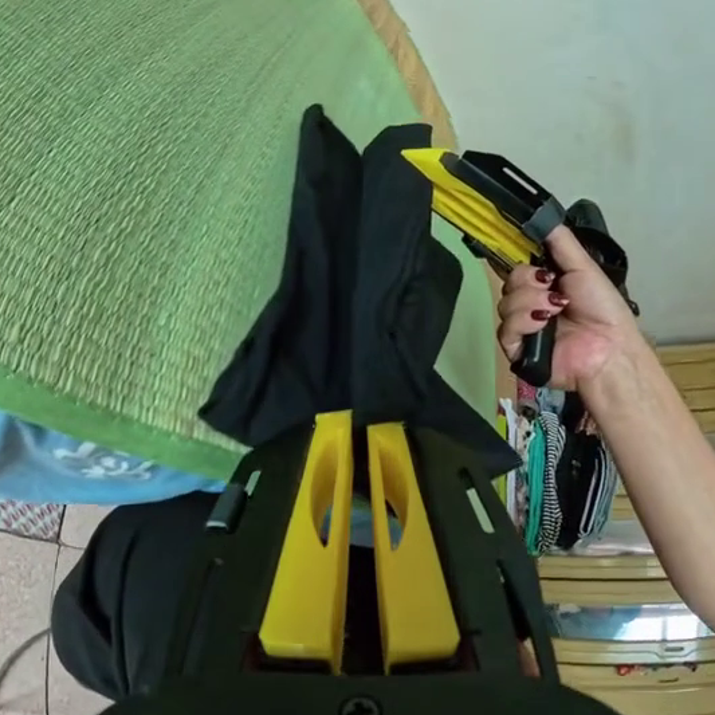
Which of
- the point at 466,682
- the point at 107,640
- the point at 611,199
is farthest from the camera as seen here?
the point at 611,199

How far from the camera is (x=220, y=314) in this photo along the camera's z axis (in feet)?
0.622

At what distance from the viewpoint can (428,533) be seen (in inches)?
3.03

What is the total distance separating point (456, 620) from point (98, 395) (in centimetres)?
14.0

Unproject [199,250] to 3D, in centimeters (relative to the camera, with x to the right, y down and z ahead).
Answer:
(-8.2, -5.8, 18.7)

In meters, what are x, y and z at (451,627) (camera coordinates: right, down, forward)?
(0.017, 0.048, 0.056)

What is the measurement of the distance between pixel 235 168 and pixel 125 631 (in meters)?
0.288

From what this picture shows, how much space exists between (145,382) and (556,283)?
0.261m

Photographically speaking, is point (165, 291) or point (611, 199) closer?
point (165, 291)

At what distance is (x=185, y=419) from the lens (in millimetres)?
157

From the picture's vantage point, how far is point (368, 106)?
44.7cm

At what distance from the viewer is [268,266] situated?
0.764 feet

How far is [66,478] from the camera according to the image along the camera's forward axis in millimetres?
166

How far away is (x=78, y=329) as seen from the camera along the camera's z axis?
4.80 inches

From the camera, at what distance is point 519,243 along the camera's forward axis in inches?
10.20

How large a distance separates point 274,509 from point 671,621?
1836 millimetres

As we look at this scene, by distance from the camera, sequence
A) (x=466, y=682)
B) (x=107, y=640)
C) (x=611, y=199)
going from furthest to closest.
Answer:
(x=611, y=199), (x=107, y=640), (x=466, y=682)

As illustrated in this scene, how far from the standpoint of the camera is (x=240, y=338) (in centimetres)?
19.8

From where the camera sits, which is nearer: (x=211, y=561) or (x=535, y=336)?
(x=211, y=561)

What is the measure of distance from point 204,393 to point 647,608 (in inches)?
70.05

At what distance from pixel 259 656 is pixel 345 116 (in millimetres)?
460

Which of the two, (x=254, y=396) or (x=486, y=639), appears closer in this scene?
(x=486, y=639)

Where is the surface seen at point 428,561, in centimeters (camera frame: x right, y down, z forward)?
(1.5, 4.2, 7.0)
